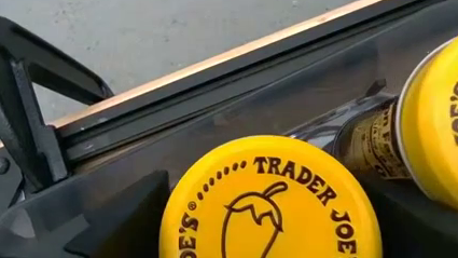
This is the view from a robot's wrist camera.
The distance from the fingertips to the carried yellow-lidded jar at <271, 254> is 38 mm.
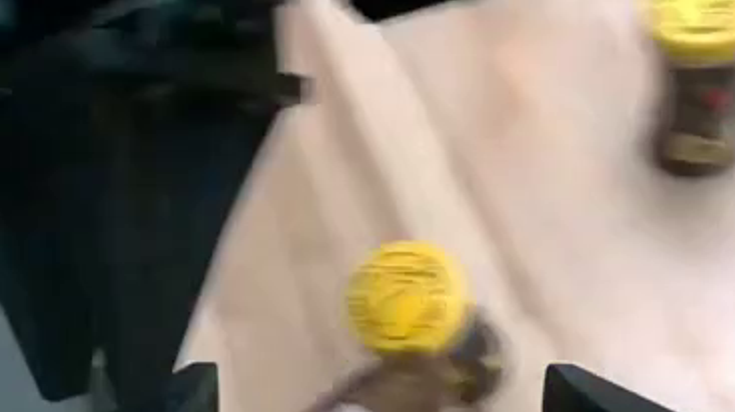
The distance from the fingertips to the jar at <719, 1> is 229 mm.
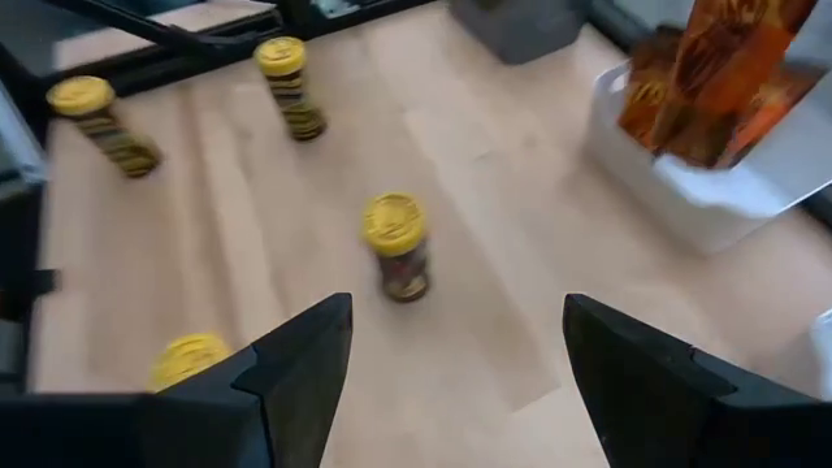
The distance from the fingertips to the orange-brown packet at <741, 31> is 211 mm.
